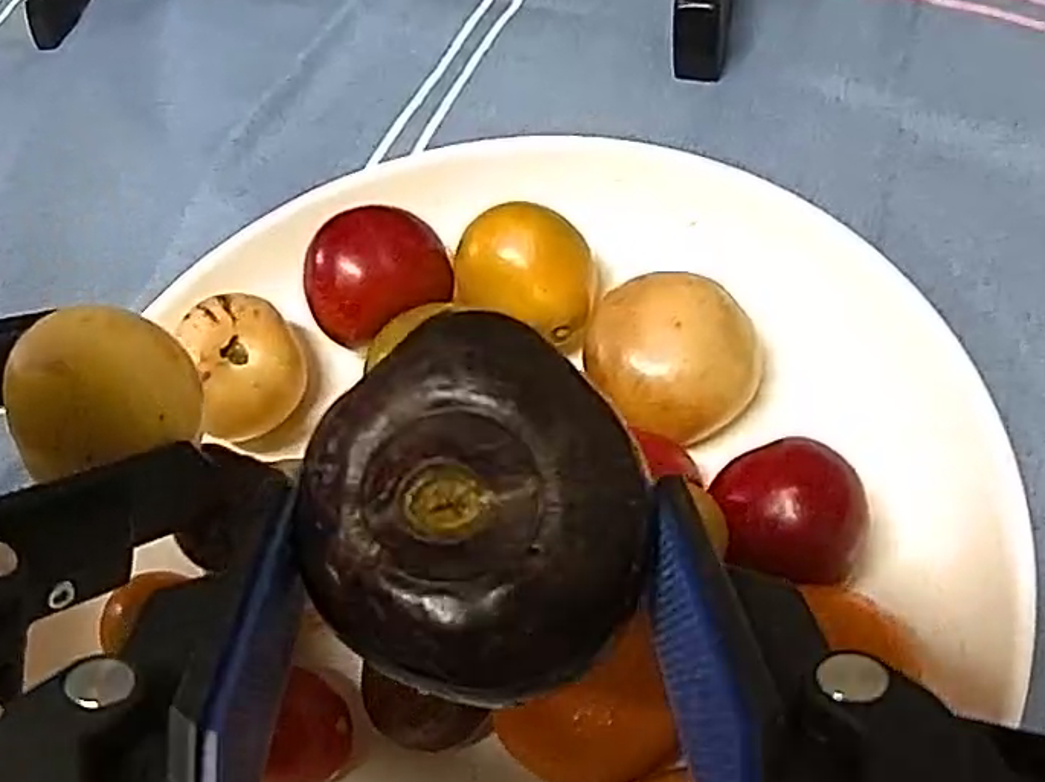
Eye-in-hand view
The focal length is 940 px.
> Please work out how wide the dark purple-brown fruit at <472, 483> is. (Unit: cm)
4.2 cm, roughly.
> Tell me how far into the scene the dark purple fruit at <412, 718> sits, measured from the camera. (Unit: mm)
Estimated at 194 mm.
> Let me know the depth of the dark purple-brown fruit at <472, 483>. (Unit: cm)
It's about 10.6 cm away.
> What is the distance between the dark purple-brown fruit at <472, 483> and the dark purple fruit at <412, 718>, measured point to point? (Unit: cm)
approx 11.7 cm
